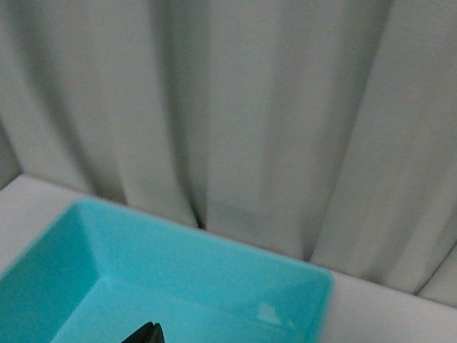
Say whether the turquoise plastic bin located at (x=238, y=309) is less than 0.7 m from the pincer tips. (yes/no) yes
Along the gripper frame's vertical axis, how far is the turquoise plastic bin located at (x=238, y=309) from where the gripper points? down by 0.217 m
